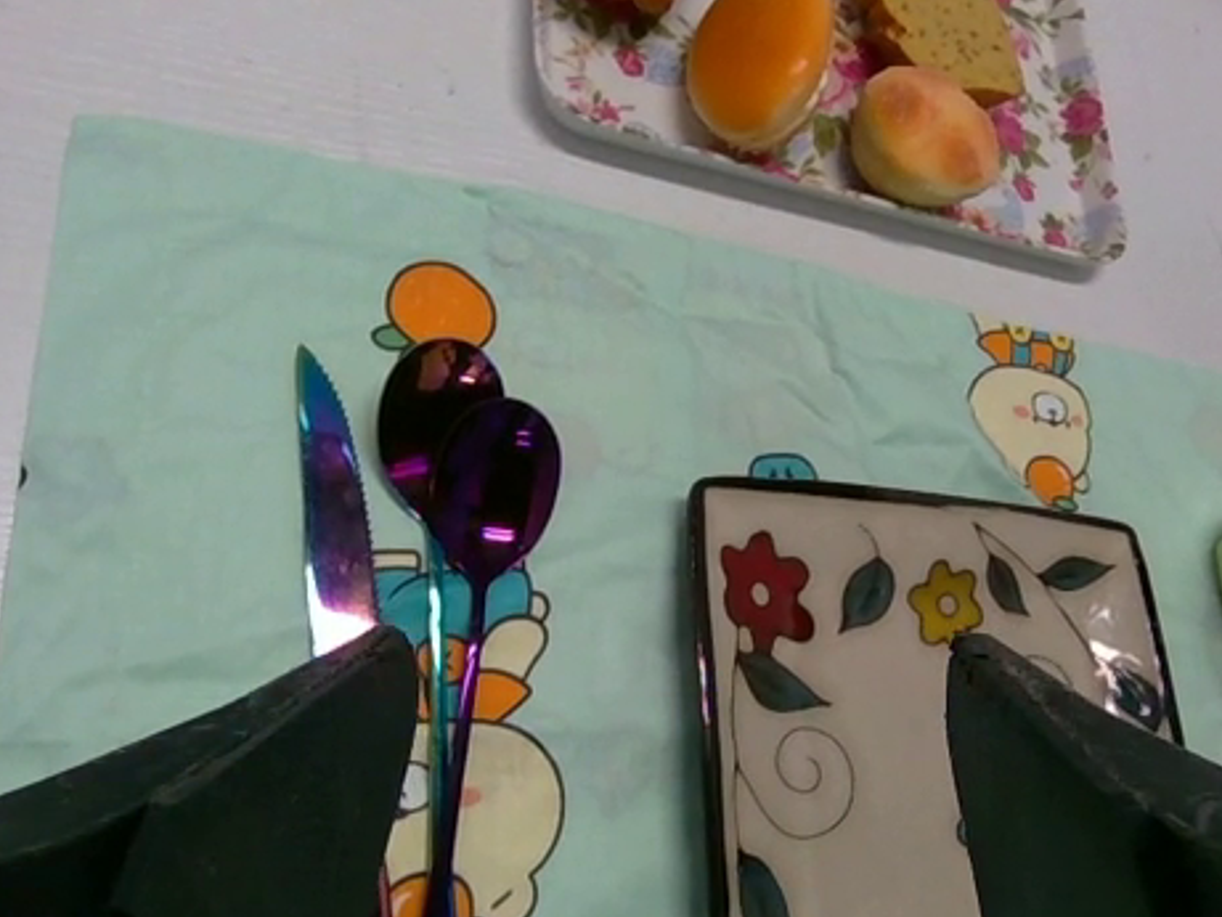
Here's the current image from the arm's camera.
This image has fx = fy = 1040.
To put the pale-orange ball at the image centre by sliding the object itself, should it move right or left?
left
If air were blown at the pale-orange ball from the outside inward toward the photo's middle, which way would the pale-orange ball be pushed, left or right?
left
